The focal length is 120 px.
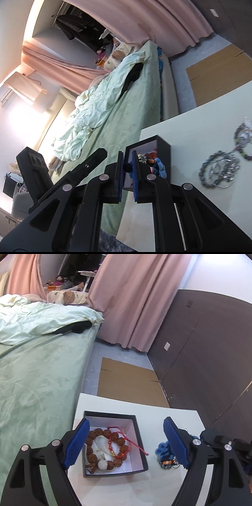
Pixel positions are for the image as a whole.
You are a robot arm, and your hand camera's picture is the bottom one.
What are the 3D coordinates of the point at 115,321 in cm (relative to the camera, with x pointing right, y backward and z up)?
(-13.9, -140.1, 76.3)

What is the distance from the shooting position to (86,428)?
99mm

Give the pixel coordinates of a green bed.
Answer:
(20,389)

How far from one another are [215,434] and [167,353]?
4.347ft

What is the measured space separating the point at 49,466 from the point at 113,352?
1.56m

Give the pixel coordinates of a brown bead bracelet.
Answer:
(96, 447)

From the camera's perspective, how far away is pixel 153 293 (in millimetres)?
1172

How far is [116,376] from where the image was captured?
3.825 feet

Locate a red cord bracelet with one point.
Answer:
(121,444)

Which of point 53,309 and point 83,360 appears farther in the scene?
point 53,309

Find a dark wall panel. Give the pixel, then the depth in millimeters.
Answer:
(214, 351), 700 millimeters

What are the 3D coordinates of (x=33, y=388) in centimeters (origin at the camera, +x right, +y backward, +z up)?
(-24.9, -24.9, -1.9)

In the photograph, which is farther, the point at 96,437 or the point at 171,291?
the point at 171,291

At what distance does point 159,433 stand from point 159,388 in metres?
1.00

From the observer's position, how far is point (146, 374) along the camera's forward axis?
4.545ft

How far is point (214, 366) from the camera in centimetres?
68.7

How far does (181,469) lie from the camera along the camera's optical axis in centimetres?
21.4

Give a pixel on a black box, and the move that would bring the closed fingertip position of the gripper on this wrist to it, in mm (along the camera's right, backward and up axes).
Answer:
[140,444], offset (25, -66, -77)

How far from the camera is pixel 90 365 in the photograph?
1.16 meters

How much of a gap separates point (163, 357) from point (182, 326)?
45.0 centimetres

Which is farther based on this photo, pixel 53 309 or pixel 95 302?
pixel 95 302

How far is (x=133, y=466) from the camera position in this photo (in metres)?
0.19

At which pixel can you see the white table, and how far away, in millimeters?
(119,408), 311 millimeters
